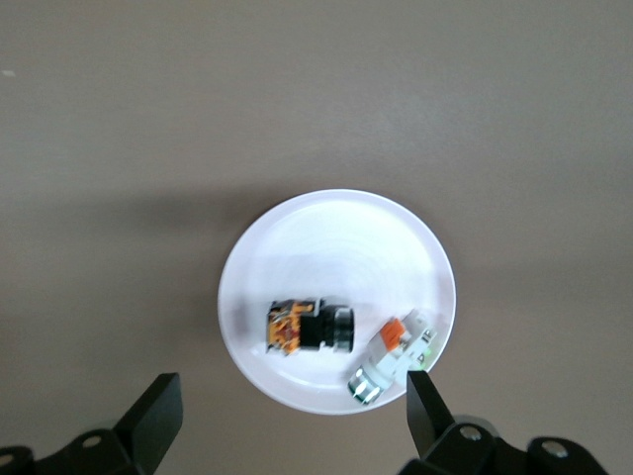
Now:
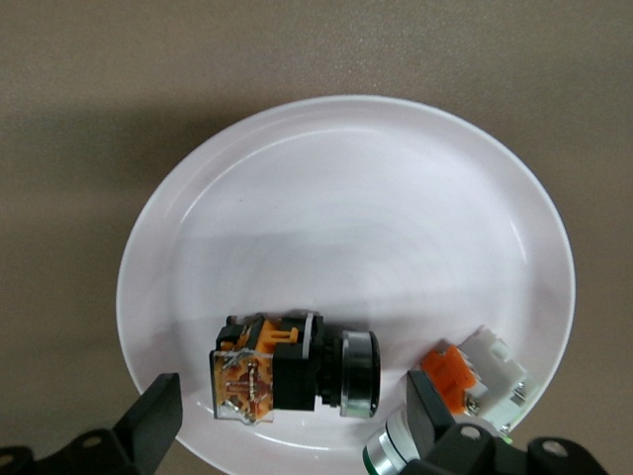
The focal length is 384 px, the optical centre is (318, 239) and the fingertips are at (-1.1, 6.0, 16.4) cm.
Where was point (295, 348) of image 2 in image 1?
[310, 313]
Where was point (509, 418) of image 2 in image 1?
[422, 349]
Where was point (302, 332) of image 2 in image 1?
[314, 306]
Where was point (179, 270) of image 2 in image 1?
[249, 274]
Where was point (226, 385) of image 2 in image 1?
[274, 333]
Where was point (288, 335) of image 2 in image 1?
[307, 307]
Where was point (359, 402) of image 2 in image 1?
[343, 343]
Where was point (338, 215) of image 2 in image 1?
[333, 245]
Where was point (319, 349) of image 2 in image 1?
[323, 314]
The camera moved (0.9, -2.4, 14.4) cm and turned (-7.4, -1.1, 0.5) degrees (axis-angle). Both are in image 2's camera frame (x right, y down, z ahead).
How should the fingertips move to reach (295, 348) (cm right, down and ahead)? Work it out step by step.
Match in image 1: (310, 313)
Lens distortion: small
Corrected for the turn = (310, 313) rotated by (7.4, 1.1, -0.5) degrees = (318, 263)
Parallax in y = 263 − 348 = -85 px
Pixels from centre = 263 − 239 = 24 px
Depth = (focal length × move down − pixels from centre × move ahead) / parallax = (384 × (-2.4) − 24 × 14.4) / (-85) = (-921.6 − 345.6) / (-85) = -1267.2 / (-85) = 14.9 cm
Right of the camera = (x − centre x) × depth / focal length = (295 − 318) × 14.9 / 384 = -0.9 cm
Down from the camera = (y − centre y) × depth / focal length = (348 − 239) × 14.9 / 384 = 4.2 cm
Offset = (right, down, depth) − fingertips = (-0.9, 4.2, 14.9) − (-1.1, 6.0, 16.4) = (0.2, -1.8, -1.5) cm
Would the fingertips close on that exact spot? no
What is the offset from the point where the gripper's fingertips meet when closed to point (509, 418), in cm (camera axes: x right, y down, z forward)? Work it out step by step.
Match in image 1: (422, 349)
Lens distortion: small
Corrected for the turn = (422, 349) rotated by (7.4, 1.1, -0.5) degrees = (428, 296)
Parallax in y = 296 − 418 = -122 px
Pixels from centre = 296 − 239 = 57 px
Depth = (focal length × move down − pixels from centre × move ahead) / parallax = (384 × (-2.4) − 57 × 14.4) / (-122) = (-921.6 − 820.8) / (-122) = -1742.4 / (-122) = 14.3 cm
Right of the camera ≈ 7.2 cm
Down from the camera ≈ 6.8 cm
Offset = (right, down, depth) − fingertips = (7.2, 6.8, 14.3) − (-1.1, 6.0, 16.4) = (8.3, 0.8, -2.1) cm
Would the fingertips close on that exact spot? no
